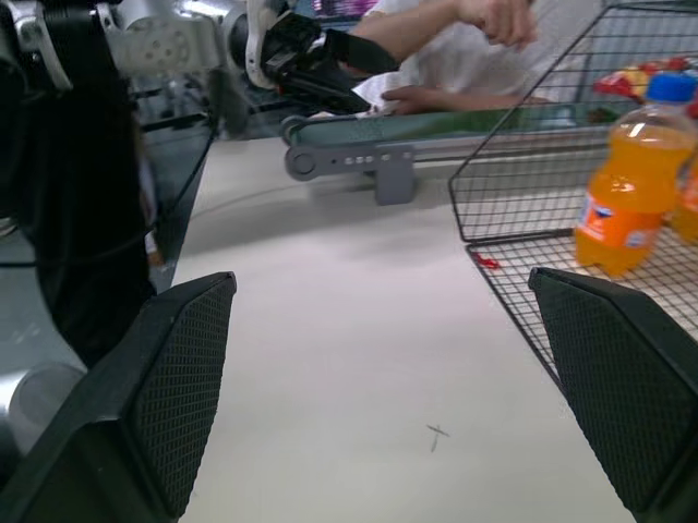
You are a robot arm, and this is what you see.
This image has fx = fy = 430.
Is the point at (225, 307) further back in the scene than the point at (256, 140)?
No.
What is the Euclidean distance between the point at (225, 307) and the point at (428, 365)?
233 mm.
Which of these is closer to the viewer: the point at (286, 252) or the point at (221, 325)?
The point at (221, 325).
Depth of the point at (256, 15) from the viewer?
343 mm.
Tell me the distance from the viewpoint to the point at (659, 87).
305 mm.
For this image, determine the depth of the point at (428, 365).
301 mm.
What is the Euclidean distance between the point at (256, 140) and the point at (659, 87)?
565 mm.
